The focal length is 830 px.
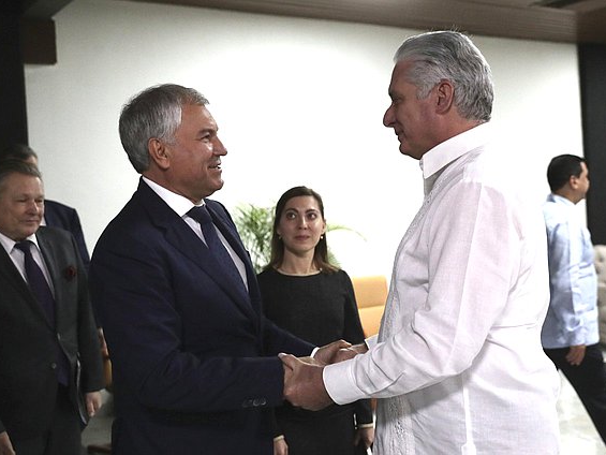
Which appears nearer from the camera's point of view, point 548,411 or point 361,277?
point 548,411

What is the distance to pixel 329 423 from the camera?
10.4 ft

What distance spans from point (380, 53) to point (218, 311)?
6.72m

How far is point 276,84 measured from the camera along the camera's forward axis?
7.71m

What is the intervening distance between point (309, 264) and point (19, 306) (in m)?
1.17

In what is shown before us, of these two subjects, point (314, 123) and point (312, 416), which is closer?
point (312, 416)

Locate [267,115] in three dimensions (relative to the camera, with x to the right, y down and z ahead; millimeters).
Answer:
(-327, -1036, 7663)

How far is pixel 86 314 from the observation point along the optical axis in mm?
3449

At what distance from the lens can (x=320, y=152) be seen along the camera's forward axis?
7.94 metres

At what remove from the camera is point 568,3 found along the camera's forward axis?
7488 millimetres

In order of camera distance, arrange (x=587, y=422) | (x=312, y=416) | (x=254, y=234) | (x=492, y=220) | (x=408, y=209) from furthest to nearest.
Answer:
(x=408, y=209), (x=254, y=234), (x=587, y=422), (x=312, y=416), (x=492, y=220)

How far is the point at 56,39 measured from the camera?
6.64m

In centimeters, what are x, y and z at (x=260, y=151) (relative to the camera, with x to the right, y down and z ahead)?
(-39, -69, 762)

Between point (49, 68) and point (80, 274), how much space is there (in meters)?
3.62

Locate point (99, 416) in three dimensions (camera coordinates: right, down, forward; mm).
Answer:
(-1610, 1496, 6561)

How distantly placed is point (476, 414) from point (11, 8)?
474cm

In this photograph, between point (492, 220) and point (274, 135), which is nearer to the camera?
point (492, 220)

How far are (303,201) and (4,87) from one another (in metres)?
2.87

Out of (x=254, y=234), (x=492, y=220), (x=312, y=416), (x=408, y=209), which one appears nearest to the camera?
(x=492, y=220)

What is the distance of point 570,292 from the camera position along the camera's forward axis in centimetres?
442

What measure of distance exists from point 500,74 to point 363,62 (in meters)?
1.83

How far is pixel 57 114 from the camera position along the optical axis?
6673mm

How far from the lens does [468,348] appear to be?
5.66ft
